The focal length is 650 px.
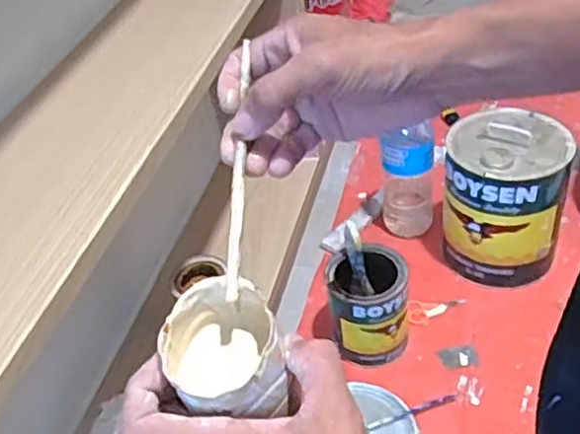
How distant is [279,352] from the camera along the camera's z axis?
321 millimetres

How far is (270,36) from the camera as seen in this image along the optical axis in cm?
38.8

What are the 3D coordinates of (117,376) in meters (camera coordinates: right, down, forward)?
(-0.196, 0.181, 0.728)

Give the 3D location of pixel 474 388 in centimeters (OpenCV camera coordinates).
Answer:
(23.1, 21.5, 81.7)

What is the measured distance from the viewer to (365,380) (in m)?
0.841

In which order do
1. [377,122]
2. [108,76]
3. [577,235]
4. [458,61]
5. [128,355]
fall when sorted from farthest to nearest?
1. [577,235]
2. [128,355]
3. [108,76]
4. [377,122]
5. [458,61]

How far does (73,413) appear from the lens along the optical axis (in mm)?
697

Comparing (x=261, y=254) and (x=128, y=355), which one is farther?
(x=261, y=254)

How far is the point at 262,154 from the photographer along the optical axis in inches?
14.71

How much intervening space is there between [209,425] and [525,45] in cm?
25.0

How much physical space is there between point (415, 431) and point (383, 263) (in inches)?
8.19

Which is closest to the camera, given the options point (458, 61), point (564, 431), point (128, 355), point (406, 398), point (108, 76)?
point (458, 61)

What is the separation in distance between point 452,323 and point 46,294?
63.3cm

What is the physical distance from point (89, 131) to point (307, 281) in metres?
0.558

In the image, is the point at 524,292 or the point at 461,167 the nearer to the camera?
the point at 461,167

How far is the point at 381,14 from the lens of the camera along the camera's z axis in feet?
4.626

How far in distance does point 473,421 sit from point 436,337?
13.2cm

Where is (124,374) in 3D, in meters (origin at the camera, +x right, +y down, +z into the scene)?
(-0.189, 0.180, 0.733)

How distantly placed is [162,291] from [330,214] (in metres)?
0.404

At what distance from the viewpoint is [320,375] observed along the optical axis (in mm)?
308

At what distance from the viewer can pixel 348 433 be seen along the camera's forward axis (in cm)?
29.4

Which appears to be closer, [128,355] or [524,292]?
[128,355]

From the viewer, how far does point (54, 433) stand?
2.231 ft
